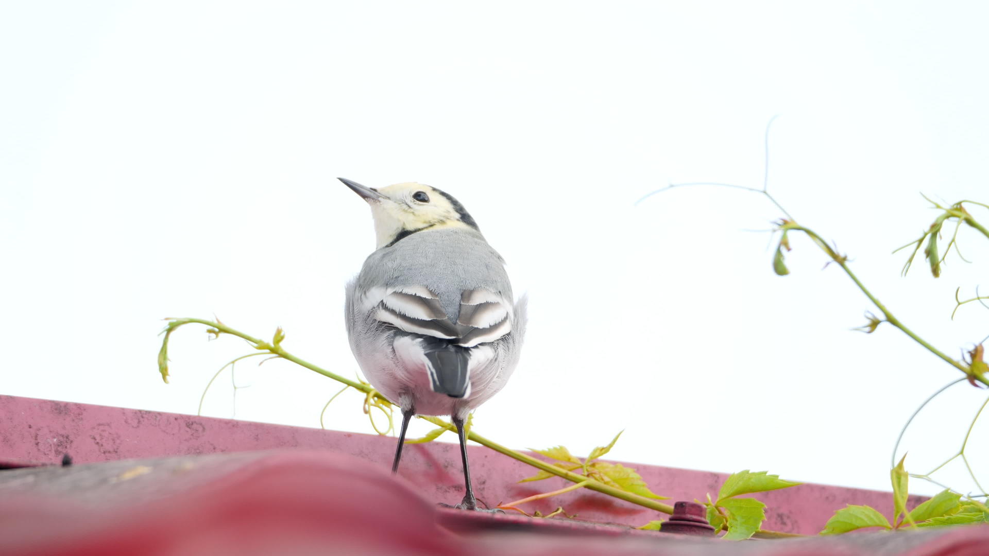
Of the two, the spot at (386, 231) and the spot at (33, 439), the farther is the spot at (386, 231).
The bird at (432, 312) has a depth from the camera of 335 mm.
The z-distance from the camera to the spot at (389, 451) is 350 mm.
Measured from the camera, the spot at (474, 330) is 332 mm away.
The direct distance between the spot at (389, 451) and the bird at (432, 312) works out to 40 mm.
